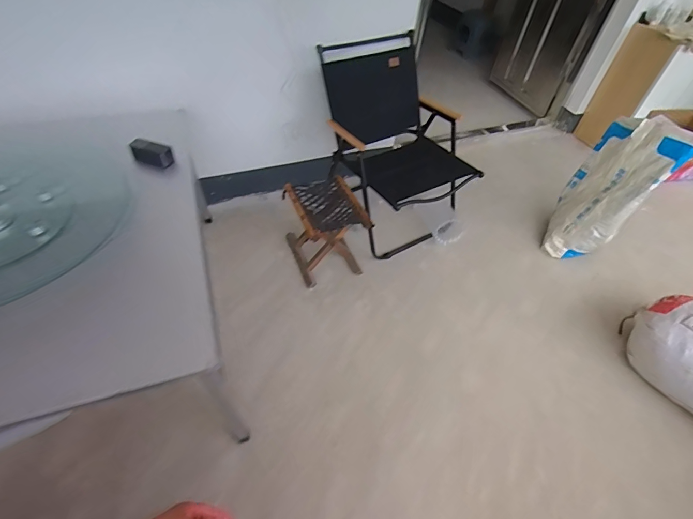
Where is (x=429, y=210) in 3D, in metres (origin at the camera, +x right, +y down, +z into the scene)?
(0.402, -0.239, 1.822)

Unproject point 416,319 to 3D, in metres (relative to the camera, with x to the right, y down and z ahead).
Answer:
(0.282, 0.243, 1.514)

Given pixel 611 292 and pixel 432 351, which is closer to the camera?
pixel 432 351

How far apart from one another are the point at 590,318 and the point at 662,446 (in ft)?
1.660

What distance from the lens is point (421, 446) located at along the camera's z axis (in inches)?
46.78

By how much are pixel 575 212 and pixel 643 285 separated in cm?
43.1

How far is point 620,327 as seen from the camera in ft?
5.084

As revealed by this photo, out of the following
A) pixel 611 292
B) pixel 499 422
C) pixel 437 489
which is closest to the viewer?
pixel 437 489

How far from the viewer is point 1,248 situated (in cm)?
95.7

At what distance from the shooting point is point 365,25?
1557 mm

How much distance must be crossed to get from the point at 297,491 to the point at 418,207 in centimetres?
128.6

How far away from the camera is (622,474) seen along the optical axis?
1164 mm

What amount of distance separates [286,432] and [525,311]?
1071 millimetres

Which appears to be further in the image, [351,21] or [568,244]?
[568,244]

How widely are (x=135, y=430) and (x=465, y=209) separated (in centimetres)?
160.9

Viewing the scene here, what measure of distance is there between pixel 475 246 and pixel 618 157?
700mm

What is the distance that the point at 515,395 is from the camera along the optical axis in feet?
4.397

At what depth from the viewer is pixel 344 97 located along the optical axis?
1587mm

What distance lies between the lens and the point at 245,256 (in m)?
1.558

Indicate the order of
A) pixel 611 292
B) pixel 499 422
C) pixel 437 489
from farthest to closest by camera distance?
pixel 611 292 > pixel 499 422 > pixel 437 489

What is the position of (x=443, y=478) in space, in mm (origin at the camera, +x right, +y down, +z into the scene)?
(293, 659, 1131)

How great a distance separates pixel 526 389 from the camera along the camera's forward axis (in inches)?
53.69
